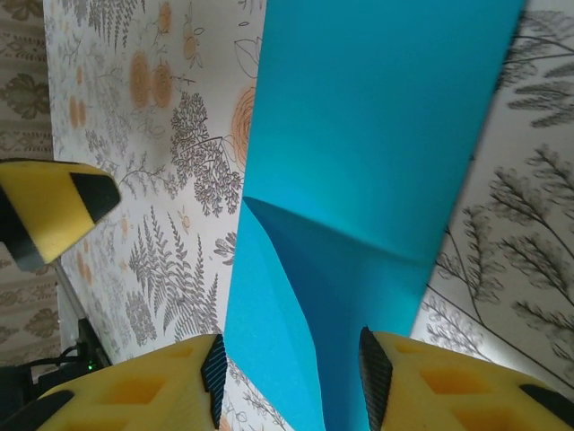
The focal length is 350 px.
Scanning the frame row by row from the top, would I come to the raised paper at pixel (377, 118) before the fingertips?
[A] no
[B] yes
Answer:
B
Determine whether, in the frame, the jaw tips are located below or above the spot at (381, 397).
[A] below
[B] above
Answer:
B
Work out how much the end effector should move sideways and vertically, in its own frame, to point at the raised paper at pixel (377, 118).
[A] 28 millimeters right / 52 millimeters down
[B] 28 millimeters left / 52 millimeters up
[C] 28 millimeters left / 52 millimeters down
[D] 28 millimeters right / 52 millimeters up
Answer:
D
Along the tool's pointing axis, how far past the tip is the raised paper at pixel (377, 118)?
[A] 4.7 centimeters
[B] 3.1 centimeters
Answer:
A
